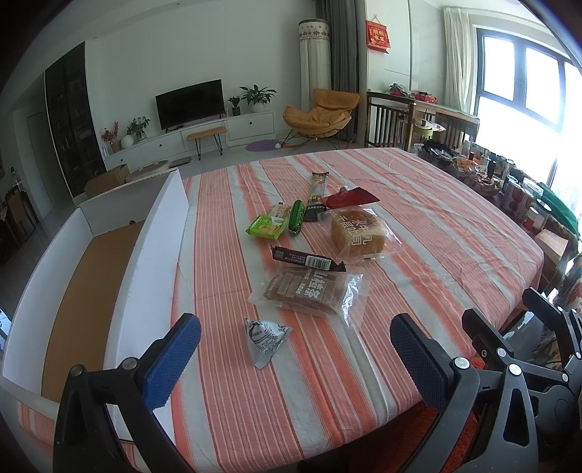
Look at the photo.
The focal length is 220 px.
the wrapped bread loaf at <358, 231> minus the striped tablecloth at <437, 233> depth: -7.6cm.
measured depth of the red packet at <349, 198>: 35.6cm.
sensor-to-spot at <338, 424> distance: 16.7cm.
